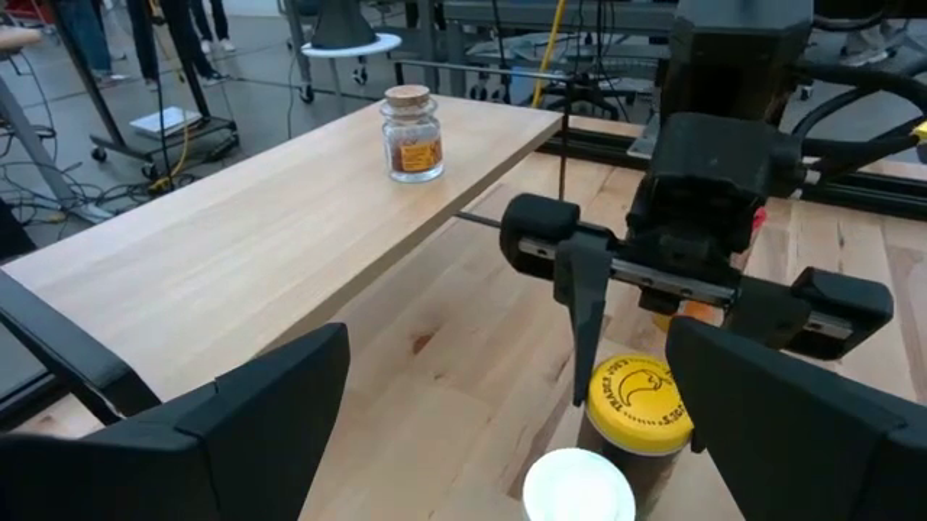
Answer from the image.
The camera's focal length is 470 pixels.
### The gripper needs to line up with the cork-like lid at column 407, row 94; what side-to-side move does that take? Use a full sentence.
Measured sideways from the fingers, the position of the cork-like lid at column 407, row 94 is 2.0 inches to the left.

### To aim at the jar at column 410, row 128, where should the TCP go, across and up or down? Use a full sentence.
The end effector points straight at the jar at column 410, row 128 after shifting 2.0 inches to the left and 1.3 inches up.

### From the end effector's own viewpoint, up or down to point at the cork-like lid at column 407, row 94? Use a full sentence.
For the fingers to point right at the cork-like lid at column 407, row 94, the wrist-cam view says move up.

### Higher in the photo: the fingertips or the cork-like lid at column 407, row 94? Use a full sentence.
The cork-like lid at column 407, row 94 is higher in the photo.

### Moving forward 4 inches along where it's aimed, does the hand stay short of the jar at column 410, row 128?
Yes

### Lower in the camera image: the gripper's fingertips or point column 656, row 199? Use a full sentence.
The gripper's fingertips are lower in the camera image.

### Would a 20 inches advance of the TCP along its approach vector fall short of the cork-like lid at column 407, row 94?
No

